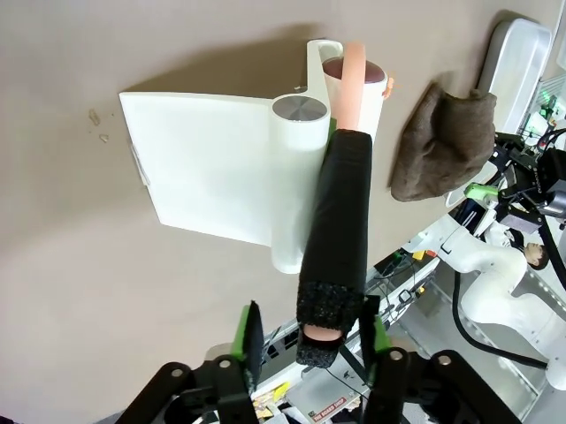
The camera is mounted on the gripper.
Tell me: point (271,70) or point (273,287), which is nearer the camera?
=> Point (271,70) is the nearer one.
From where the camera stands, is point (80,35) or point (381,396) closer?
=> It looks like point (381,396) is nearer.
how far is point (271,70) from point (381,396) in real life
=> ~193 mm
If I'm looking through this camera, how far away is point (35,146)?
=> Roughly 134 mm.
How far apart are point (323,116) and point (80,35) in real space, point to point?
=> Best guess: 125 mm.
What's the camera depth reading for point (19,172)?
=> Roughly 136 mm from the viewpoint.
From point (19,172), how far is point (35,146)?
=> Approximately 20 mm.
